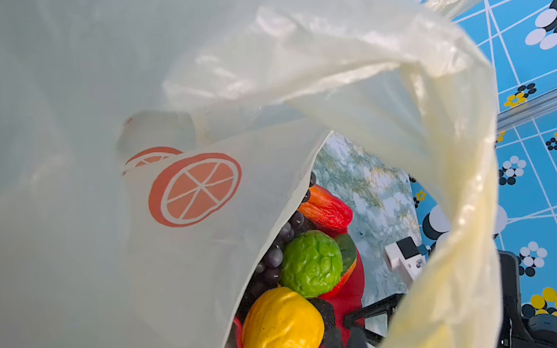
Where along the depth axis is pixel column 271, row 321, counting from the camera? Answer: About 32 cm
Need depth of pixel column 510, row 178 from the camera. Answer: About 77 cm
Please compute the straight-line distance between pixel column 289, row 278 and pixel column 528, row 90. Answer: About 77 cm
